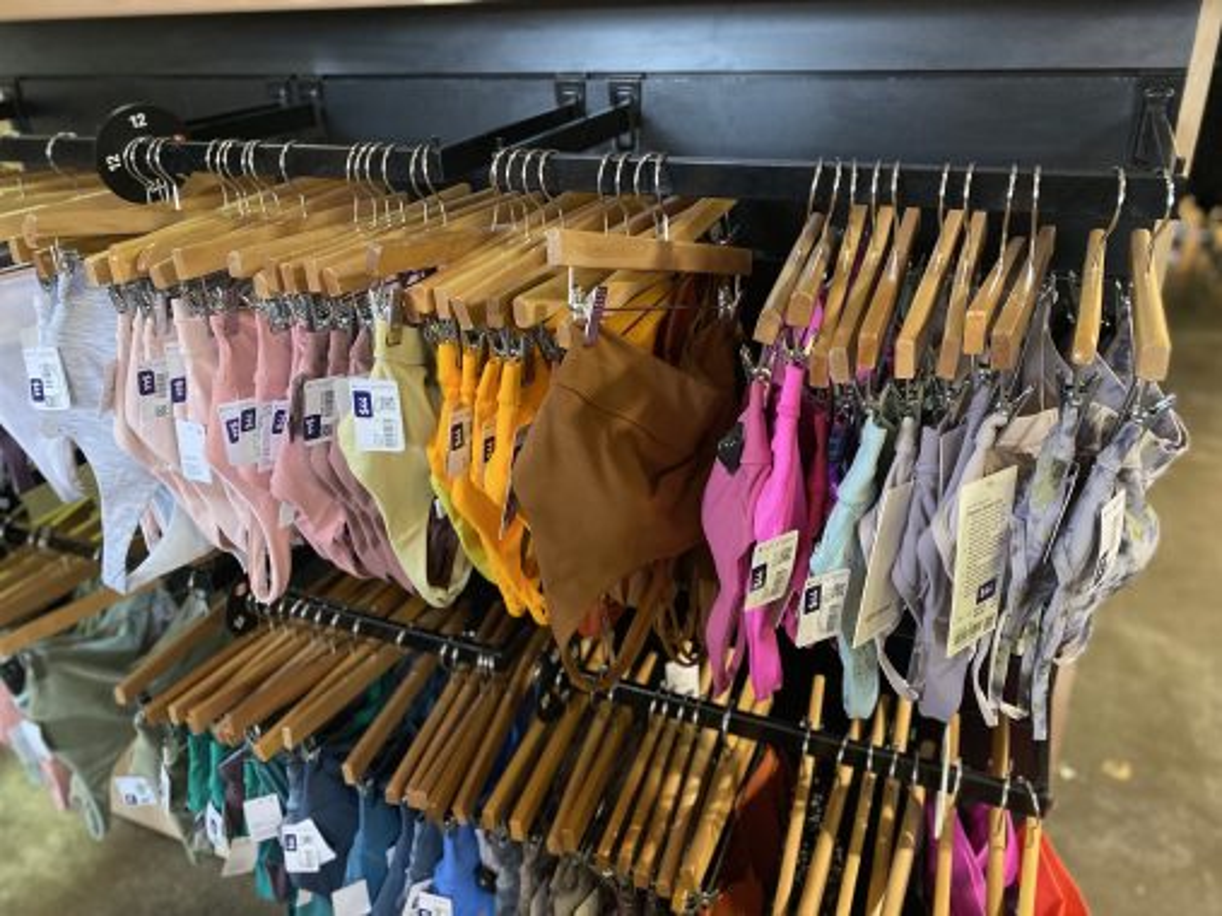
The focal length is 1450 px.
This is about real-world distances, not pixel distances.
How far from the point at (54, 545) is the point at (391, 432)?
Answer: Around 75.1 centimetres.
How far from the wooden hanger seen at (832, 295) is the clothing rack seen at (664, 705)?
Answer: Around 48.8 centimetres.
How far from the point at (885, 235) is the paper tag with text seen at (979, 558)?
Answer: Around 23.5 centimetres.
